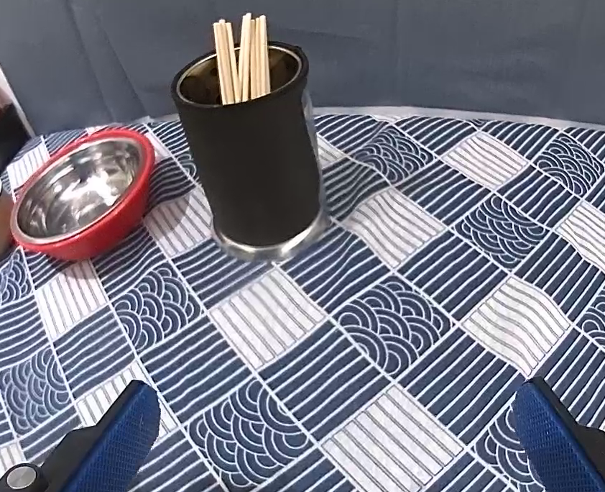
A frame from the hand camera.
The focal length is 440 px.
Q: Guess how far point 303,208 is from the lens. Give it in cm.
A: Its depth is about 38.4 centimetres.
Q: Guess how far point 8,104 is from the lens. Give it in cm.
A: Its depth is about 57.8 centimetres.
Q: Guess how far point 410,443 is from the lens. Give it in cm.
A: Its depth is about 28.4 centimetres.
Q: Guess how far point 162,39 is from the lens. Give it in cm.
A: Its depth is about 48.2 centimetres.
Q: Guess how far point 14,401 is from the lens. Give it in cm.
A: Its depth is about 33.3 centimetres.
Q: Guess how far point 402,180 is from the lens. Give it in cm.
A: Its depth is about 45.0 centimetres.
